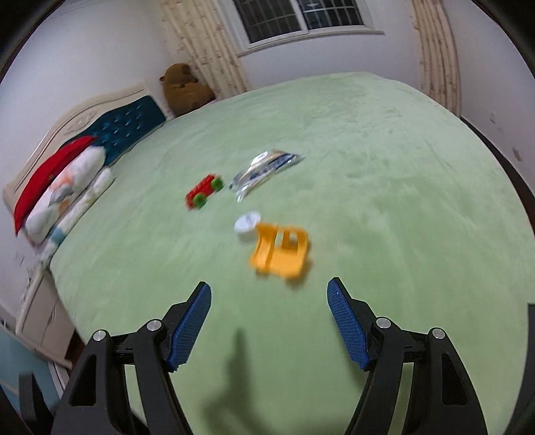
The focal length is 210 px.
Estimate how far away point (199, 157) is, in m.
0.489
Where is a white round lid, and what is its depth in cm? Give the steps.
Location: (246, 223)
Edges: (234, 229), (260, 217)
Size in pixels = √((260 − 234)² + (229 − 217)²) = 29 px
Real size ≈ 3.1 cm
Distance = focal length × real size / size in pixels = 210 × 3.1 / 29 = 22.4 cm
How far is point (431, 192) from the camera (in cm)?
17.7
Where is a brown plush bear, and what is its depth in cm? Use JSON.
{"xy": [186, 89], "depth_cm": 169.9}
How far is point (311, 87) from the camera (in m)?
0.790
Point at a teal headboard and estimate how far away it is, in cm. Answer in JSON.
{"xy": [127, 122], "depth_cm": 132.5}
